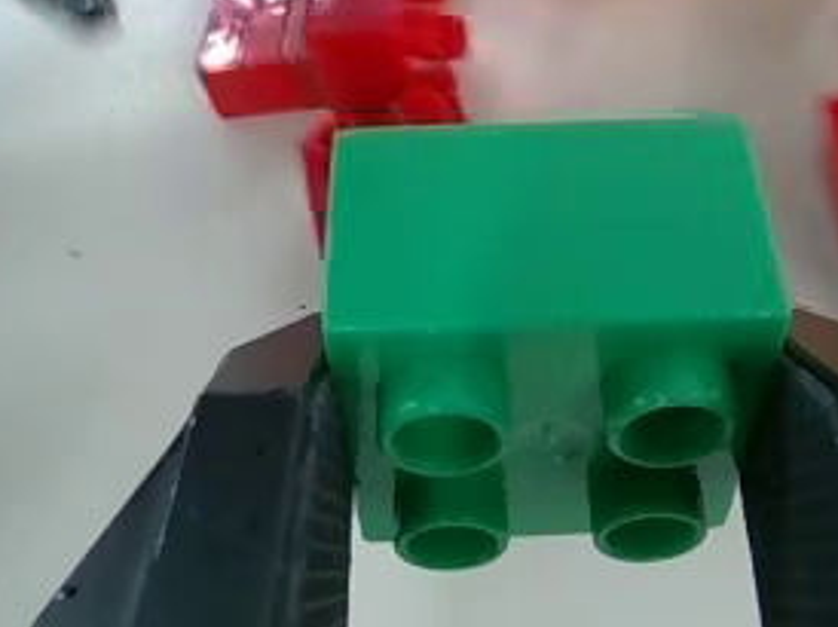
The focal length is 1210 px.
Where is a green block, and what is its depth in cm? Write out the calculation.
Pixel: (555, 295)
Edge pixels: (329, 352), (788, 334)
Size in the image = √((788 - 329)² + (352 - 334)²) = 459 px
True size ≈ 3.2 cm
Distance from the camera = focal length · true size / size in the image = 1210 · 3.2 / 459 = 8.4 cm
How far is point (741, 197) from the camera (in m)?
0.090
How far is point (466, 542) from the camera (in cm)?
10.5
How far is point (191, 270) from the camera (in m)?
0.233
